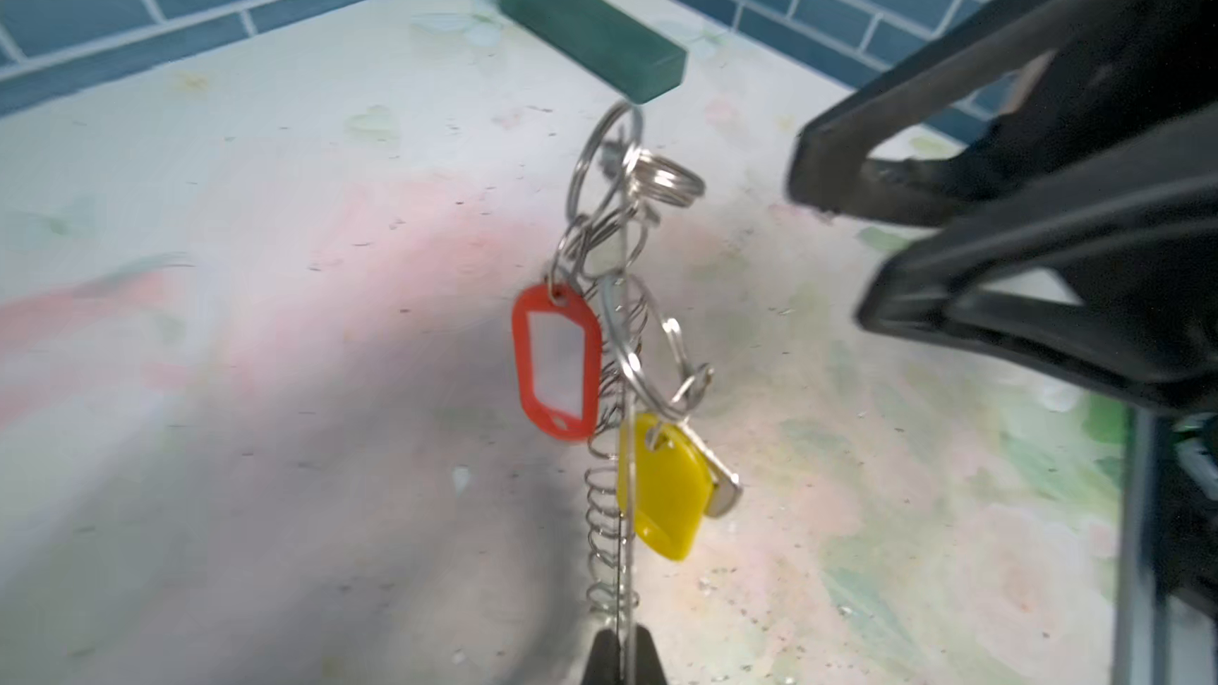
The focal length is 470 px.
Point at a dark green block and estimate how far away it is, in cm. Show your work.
Position in the image: (592, 32)
Endpoints: (573, 59), (607, 2)
Size in pixels = sqrt((607 - 573)**2 + (59 - 2)**2) = 66 px
Real size ~ 6.0 cm
Depth = focal length * real size / size in pixels = 470 * 6.0 / 66 = 42.7 cm
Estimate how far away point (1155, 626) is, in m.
0.246
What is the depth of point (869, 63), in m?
0.534
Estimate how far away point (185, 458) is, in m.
0.220
